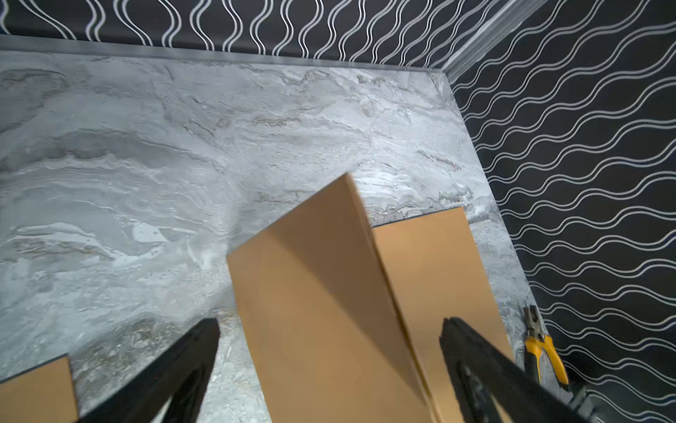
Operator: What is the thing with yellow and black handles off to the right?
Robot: A pair of pliers
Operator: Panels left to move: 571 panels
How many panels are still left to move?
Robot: There are 571 panels left to move.
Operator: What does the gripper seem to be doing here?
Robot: Handling flat brown panels
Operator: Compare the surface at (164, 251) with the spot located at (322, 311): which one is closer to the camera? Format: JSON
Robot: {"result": "spot located at (322, 311)"}
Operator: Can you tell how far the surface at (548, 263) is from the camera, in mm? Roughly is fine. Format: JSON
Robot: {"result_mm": 521}
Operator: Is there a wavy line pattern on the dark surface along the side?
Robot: Yes, pale wavy lines run across the dark surface.
